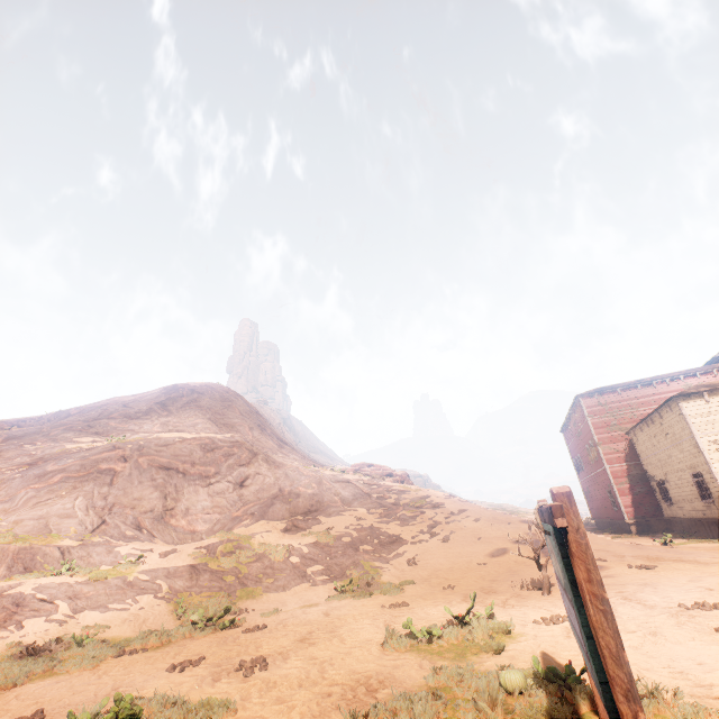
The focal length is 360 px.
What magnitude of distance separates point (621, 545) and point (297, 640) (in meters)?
15.2

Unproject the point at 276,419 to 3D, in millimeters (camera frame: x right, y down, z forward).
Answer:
(-16107, 11724, 70125)

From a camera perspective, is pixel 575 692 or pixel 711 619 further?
pixel 711 619

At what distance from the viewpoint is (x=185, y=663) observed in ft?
24.6

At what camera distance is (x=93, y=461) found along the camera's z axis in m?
22.3

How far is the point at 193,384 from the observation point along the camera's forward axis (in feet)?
161

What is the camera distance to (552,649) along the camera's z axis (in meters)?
6.23

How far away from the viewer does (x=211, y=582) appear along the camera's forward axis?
14297 mm

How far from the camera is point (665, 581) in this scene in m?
10.3

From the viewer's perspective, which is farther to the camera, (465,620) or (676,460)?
(676,460)

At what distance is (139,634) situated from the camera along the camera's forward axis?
412 inches

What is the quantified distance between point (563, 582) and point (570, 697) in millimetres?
2627

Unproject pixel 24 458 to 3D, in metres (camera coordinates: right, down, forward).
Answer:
(-23.74, 7.04, 25.45)

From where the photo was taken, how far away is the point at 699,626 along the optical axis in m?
6.55

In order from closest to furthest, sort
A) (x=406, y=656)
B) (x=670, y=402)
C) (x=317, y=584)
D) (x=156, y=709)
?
(x=156, y=709), (x=406, y=656), (x=317, y=584), (x=670, y=402)

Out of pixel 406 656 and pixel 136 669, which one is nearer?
pixel 406 656

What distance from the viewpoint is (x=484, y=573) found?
14102 mm

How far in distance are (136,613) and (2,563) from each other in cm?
673

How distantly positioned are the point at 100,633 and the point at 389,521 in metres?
14.8

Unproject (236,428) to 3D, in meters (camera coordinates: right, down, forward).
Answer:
(-13.59, 7.63, 39.72)

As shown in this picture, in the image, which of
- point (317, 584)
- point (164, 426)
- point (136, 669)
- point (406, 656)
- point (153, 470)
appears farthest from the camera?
point (164, 426)

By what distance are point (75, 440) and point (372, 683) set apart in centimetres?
3371

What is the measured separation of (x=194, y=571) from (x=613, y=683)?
16584mm
